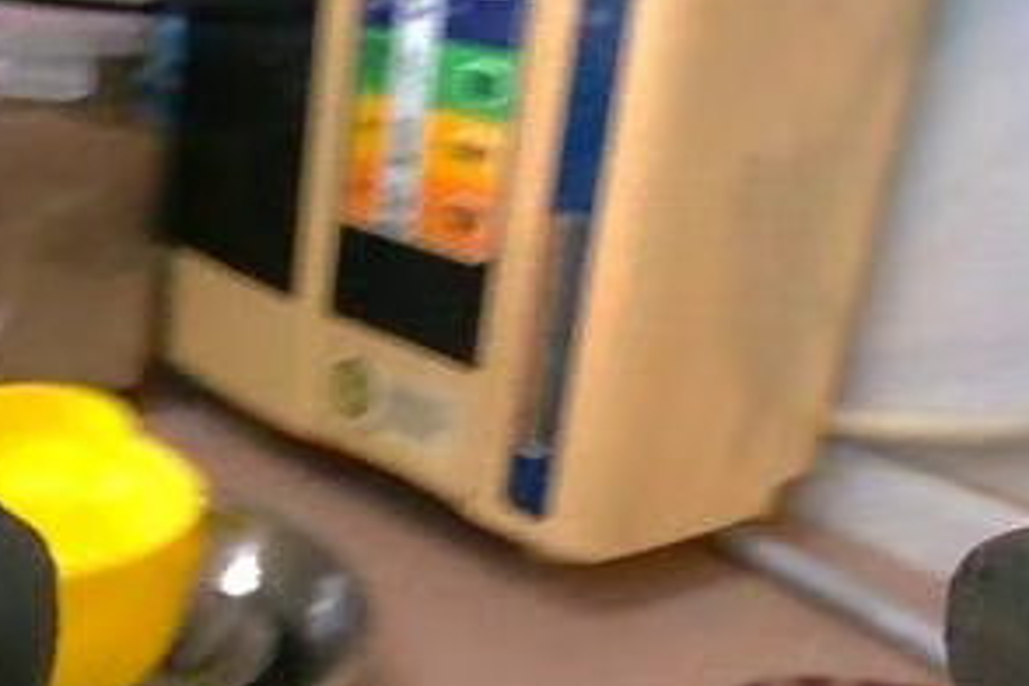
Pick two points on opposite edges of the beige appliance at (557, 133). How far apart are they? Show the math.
Actual size ≈ 25.9 cm
Endpoints: (162, 133), (904, 133)
Size in pixels = 904 - 162 = 742 px
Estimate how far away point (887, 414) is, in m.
0.49
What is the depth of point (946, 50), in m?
0.46
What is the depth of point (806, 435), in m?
0.48
